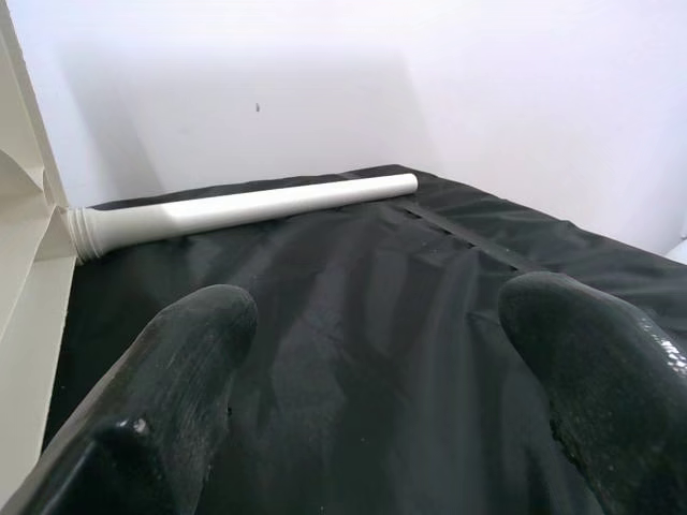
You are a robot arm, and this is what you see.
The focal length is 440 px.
What's nearer the camera in this picture, point (280, 255) or point (199, 341)?
point (199, 341)

At what distance from the camera does point (662, 408) appear? A rough figure will do. Write numbers in words.
two inches

Is point (425, 428) located more distant from the camera compared to point (220, 330)?
yep

